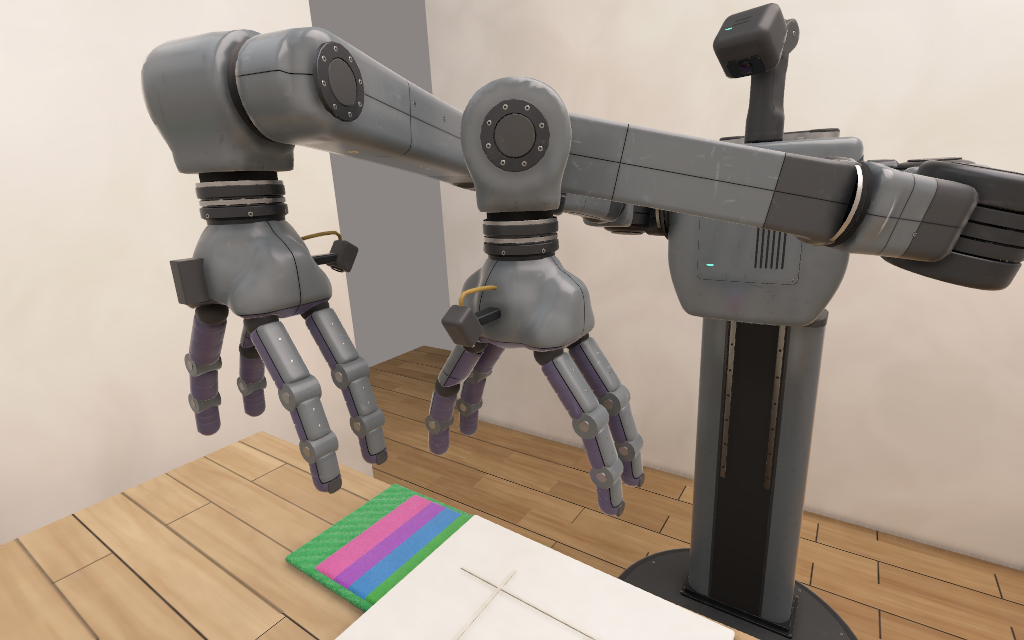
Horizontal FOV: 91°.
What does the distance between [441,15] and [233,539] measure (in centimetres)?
238.6

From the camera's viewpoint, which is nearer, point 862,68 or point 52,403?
point 52,403

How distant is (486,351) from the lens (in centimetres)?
46.3

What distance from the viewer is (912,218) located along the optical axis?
1.379ft

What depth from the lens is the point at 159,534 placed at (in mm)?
886

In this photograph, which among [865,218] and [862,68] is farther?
[862,68]

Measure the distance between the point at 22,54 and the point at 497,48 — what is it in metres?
1.662

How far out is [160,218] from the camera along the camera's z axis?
4.561 feet

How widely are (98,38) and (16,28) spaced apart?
153 mm

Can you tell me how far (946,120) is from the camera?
149.8cm

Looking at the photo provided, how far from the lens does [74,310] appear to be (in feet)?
4.126

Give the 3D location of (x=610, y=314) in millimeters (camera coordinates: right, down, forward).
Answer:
(447, -25, 2275)

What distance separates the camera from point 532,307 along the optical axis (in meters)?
0.373

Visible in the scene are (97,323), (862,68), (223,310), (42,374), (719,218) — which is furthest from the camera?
(862,68)

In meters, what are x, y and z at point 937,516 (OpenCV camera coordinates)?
(1.490, 0.688, 1.757)

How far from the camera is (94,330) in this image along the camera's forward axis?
1295 millimetres

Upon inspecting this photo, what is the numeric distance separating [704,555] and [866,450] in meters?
1.001

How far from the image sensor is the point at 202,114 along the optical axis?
32.8cm

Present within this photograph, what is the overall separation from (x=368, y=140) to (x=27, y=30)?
1358 mm

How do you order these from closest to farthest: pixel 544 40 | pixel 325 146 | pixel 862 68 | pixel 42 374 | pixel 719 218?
pixel 325 146
pixel 719 218
pixel 42 374
pixel 862 68
pixel 544 40

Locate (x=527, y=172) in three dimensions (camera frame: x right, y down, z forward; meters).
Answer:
(0.011, -0.104, 0.352)

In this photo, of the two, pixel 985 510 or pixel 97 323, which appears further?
pixel 985 510

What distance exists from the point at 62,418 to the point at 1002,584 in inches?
110.07
